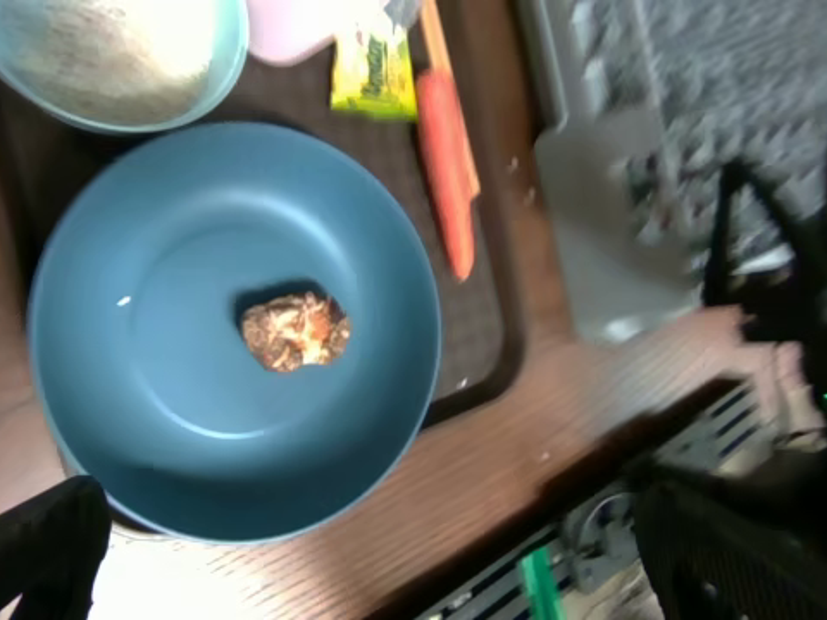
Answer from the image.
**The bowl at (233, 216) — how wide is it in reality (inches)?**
7.8 inches

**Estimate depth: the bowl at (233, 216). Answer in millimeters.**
302 millimeters

